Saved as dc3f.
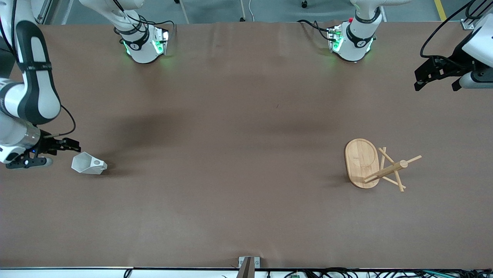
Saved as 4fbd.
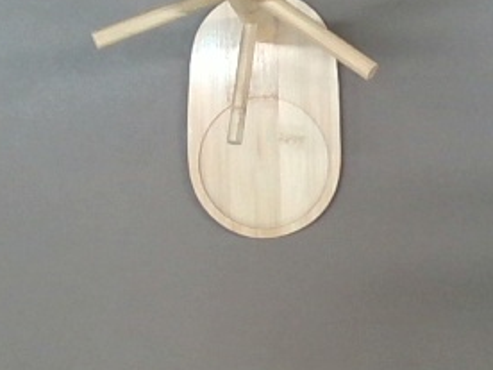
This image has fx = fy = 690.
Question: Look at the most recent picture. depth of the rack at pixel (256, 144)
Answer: About 62.7cm.

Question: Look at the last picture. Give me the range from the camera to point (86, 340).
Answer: About 66.8cm.

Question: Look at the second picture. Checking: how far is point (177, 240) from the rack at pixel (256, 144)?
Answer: About 11.7cm.

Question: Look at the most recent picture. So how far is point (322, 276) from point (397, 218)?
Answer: About 8.7cm.

